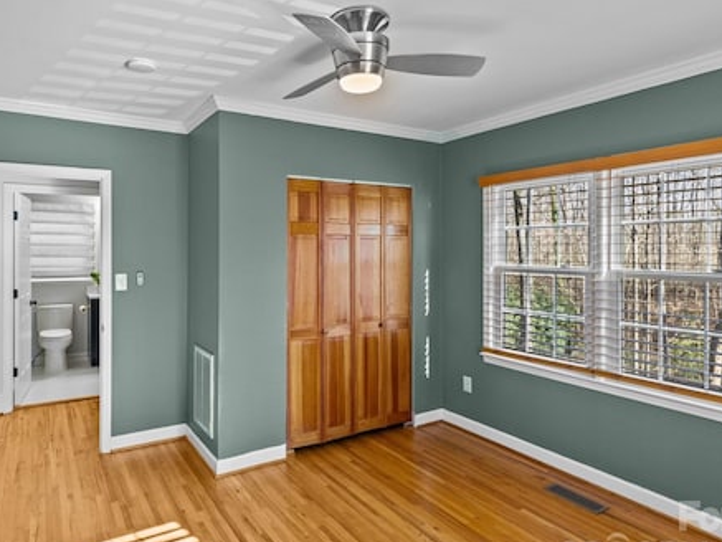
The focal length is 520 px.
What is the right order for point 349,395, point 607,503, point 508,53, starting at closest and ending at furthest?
point 508,53 → point 607,503 → point 349,395

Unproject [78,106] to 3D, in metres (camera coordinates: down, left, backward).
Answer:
(-1.16, 2.00, -3.46)

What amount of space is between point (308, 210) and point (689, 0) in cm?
250

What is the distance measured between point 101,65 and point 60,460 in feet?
8.98

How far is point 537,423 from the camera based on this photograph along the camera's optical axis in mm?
3843

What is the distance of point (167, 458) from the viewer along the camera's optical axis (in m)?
3.74

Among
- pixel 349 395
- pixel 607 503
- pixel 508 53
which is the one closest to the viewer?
pixel 508 53

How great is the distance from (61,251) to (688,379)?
252 inches

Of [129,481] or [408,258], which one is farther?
[408,258]

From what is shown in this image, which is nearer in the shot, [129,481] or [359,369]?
[129,481]

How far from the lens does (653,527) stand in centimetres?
300

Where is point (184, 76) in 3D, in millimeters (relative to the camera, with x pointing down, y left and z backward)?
(-1141, 1041, -2919)

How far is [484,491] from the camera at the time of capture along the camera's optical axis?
3.36 m

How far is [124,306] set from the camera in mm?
3833

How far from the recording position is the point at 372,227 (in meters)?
4.18

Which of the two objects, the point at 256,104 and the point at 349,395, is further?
the point at 349,395

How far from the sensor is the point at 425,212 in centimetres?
449

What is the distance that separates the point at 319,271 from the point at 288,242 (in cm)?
35

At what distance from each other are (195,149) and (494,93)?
2210 millimetres

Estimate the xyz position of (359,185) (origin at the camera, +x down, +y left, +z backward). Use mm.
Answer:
(-681, 23, -4099)

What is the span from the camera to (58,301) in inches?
242

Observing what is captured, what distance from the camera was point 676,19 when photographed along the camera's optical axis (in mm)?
2366

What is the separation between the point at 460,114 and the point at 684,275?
1.81 m
